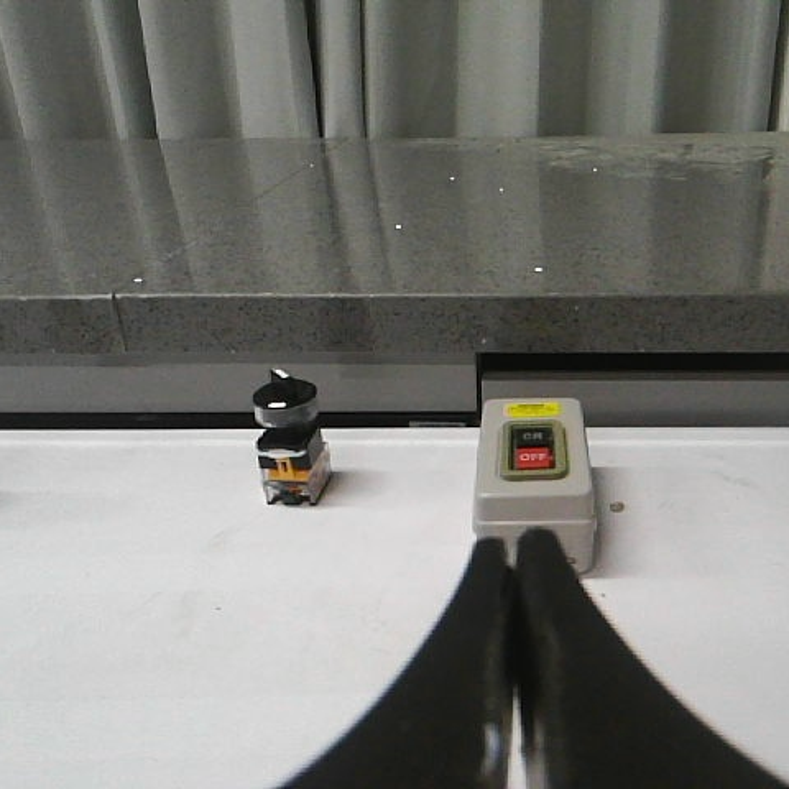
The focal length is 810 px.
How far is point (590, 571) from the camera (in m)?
0.40
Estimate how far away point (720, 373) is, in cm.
52.2
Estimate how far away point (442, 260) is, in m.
0.56
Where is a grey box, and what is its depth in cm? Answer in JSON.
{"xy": [535, 498], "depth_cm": 37.8}
